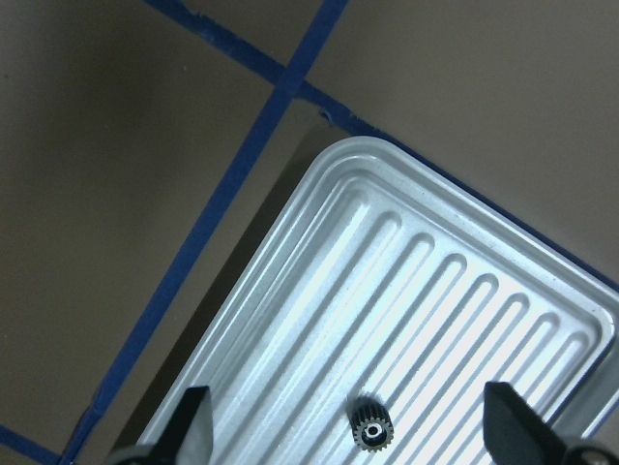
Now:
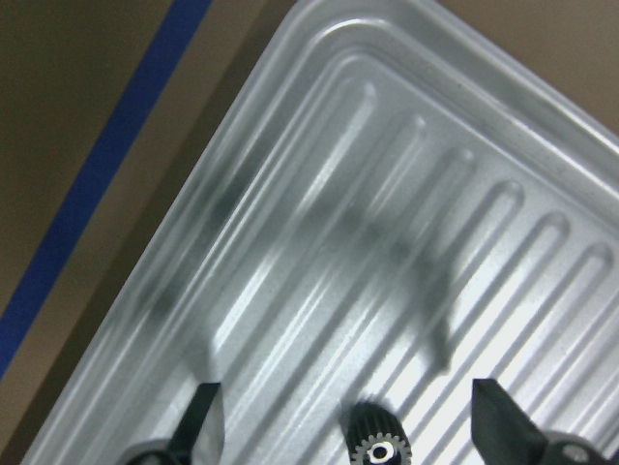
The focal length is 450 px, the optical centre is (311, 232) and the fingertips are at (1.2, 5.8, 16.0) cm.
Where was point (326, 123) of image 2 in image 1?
[337, 218]
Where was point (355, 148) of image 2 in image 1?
[355, 234]
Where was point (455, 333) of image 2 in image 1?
[423, 352]
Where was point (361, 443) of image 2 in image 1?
[360, 424]
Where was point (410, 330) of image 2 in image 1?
[393, 350]
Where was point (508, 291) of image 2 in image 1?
[459, 325]
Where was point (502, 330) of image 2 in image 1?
[454, 350]
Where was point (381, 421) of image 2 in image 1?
[374, 410]
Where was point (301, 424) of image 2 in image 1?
[320, 412]
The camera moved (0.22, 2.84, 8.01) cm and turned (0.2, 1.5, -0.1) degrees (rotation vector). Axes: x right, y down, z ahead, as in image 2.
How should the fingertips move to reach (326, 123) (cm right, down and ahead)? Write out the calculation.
Match in image 1: (337, 218)
Lens distortion: small
With the camera's turn undone = (337, 218) rotated by (-0.2, -1.5, 0.1) degrees = (325, 220)
Shift in y = 220 - 123 = 97 px
Pixels from centre = 220 - 232 = -12 px
Depth = (focal length * move down - pixels from centre * move ahead) / shift = (450 * 2.84 - (-12) * 8.01) / 97 = (1278 - (-96.12)) / 97 = 1374.12 / 97 = 14.2 cm
Right of the camera = (x - centre x) * depth / focal length = (326 - 311) * 14.2 / 450 = 0.5 cm
Down from the camera = (y - centre y) * depth / focal length = (123 - 232) * 14.2 / 450 = -3.4 cm
From the fingertips = (right, down, depth) - fingertips = (0.5, -3.4, 14.2) - (1.2, 5.8, 16.0) = (-0.7, -9.2, -1.8) cm
If I closed now, would that point be between the fingertips? no
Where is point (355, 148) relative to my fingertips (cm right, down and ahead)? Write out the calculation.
Match in image 1: (355, 234)
Lens distortion: small
With the camera's turn undone = (355, 234) rotated by (-0.2, -1.5, 0.1) degrees = (343, 236)
Shift in y = 236 - 148 = 88 px
Pixels from centre = 236 - 232 = 4 px
Depth = (focal length * move down - pixels from centre * move ahead) / shift = (450 * 2.84 - 4 * 8.01) / 88 = (1278 - 32.04) / 88 = 1245.96 / 88 = 14.2 cm
Right of the camera = (x - centre x) * depth / focal length = (355 - 311) * 14.2 / 450 = 1.4 cm
Down from the camera = (y - centre y) * depth / focal length = (148 - 232) * 14.2 / 450 = -2.7 cm
From the fingertips = (right, down, depth) - fingertips = (1.4, -2.7, 14.2) - (1.2, 5.8, 16.0) = (0.2, -8.5, -1.8) cm
If I closed now, would that point be between the fingertips? no
